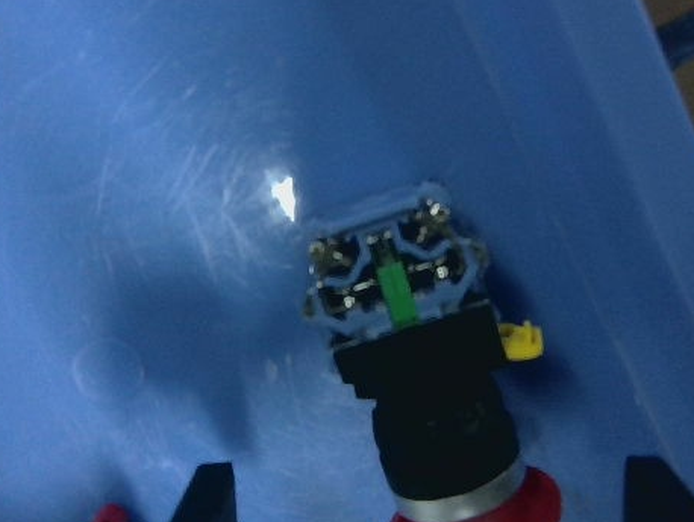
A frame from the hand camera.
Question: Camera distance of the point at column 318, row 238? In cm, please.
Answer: 13.4

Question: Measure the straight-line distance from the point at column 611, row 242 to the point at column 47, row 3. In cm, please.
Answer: 12.7

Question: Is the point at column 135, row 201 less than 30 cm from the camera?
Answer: Yes.

